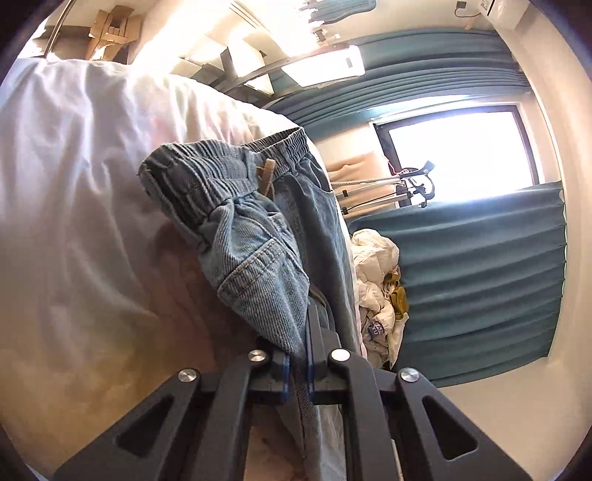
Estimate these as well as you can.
depth to the surface at column 418, row 124 ... 1.31m
the surface at column 388, row 81 distance to camera ... 1.12m
camera-to-surface at column 135, row 280 distance ... 0.15m
depth of the surface at column 365, row 151 ... 1.39m
estimated depth of the surface at column 316, row 93 ... 1.31m
deeper of the surface at column 130, row 323 and the surface at column 471, row 372 ... the surface at column 471, row 372
